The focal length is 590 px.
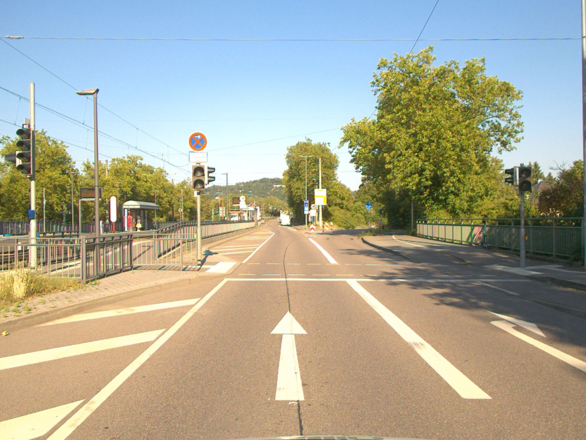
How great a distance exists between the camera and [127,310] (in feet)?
33.0

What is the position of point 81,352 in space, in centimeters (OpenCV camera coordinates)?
(-245, 146, 690)

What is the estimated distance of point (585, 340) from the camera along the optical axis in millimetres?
7640

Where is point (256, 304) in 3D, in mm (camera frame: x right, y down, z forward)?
(-659, 1477, 10825)

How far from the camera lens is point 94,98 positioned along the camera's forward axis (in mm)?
15499

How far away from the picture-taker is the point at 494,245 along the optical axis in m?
26.9

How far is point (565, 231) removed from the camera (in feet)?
63.5

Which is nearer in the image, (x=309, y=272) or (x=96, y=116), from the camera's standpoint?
(x=96, y=116)

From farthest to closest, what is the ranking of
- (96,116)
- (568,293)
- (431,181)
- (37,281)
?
(431,181) > (96,116) > (568,293) > (37,281)

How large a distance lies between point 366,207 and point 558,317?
45816 millimetres

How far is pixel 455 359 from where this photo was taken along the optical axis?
656 cm

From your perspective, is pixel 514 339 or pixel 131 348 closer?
pixel 131 348

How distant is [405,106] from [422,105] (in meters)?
2.39

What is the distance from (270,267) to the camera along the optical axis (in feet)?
63.2

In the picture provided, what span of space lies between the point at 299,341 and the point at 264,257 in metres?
17.0

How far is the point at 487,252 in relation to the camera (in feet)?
79.1

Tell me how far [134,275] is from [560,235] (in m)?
13.8

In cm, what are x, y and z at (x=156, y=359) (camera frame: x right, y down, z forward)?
(-150, 147, 656)

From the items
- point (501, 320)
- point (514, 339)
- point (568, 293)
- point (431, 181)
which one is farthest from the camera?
point (431, 181)

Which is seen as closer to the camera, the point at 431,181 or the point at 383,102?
the point at 431,181

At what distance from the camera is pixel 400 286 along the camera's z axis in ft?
45.2

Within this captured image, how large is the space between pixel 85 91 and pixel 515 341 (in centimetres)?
1229

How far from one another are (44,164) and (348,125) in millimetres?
41584
